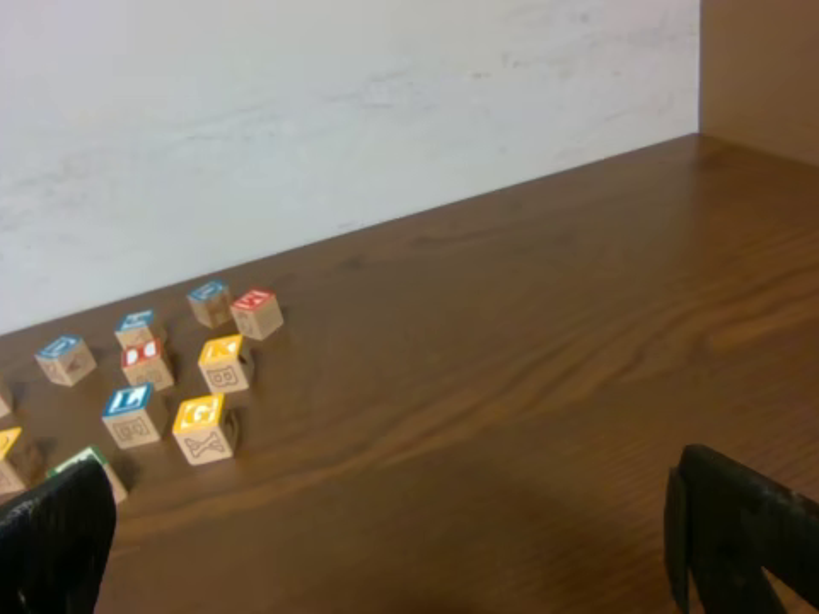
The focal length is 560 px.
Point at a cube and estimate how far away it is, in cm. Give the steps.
Pixel: (65, 359)
Opposite edges: (53, 341), (79, 379)
Apparent size = sqrt((79 - 53)**2 + (379 - 341)**2) = 46 px
Actual size ~ 3.9 cm
Distance = focal length * actual size / apparent size = 560 * 3.9 / 46 = 47.5 cm
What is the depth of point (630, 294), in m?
0.422
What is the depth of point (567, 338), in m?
0.390
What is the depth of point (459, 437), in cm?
33.1
